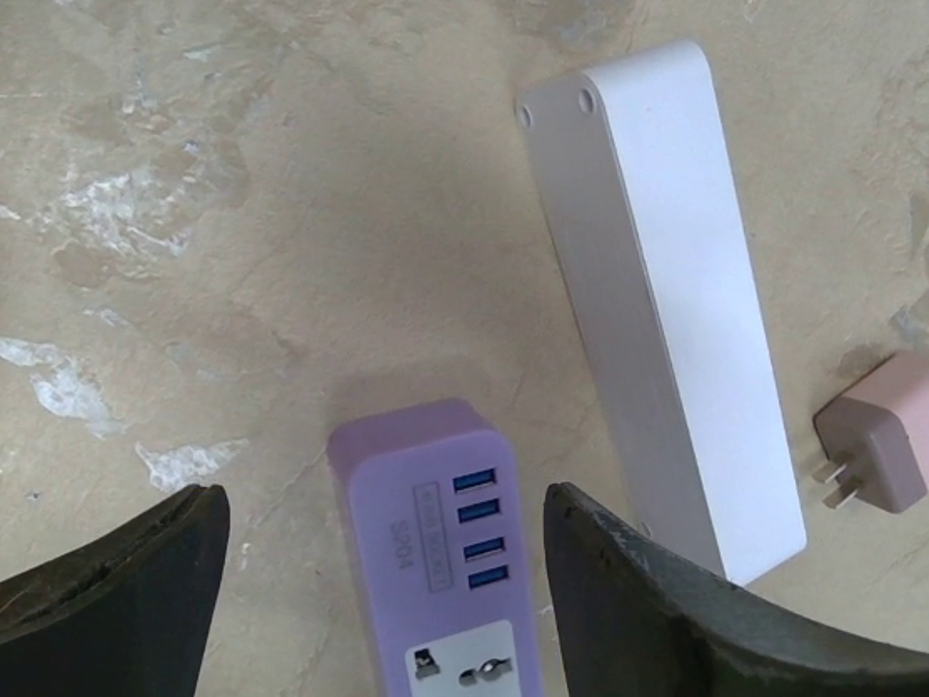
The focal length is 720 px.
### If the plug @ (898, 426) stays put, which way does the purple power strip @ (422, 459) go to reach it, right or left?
right

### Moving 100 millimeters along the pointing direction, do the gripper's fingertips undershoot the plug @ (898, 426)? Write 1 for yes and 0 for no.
0

